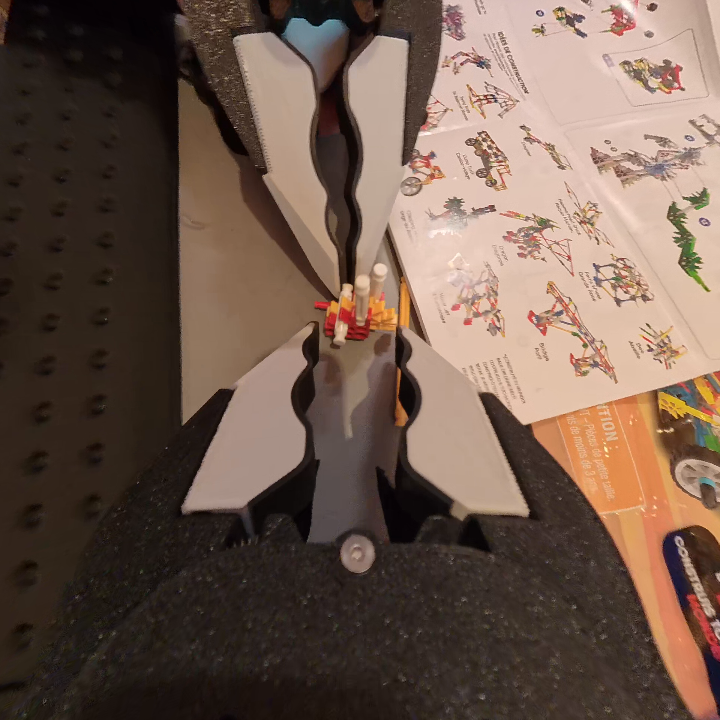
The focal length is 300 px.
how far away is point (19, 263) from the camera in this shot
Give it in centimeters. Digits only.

15.4

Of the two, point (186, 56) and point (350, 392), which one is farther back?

point (186, 56)

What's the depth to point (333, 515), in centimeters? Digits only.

14.9

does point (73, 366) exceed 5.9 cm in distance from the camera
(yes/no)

Yes

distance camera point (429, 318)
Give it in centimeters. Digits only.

16.4

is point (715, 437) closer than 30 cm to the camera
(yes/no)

Yes

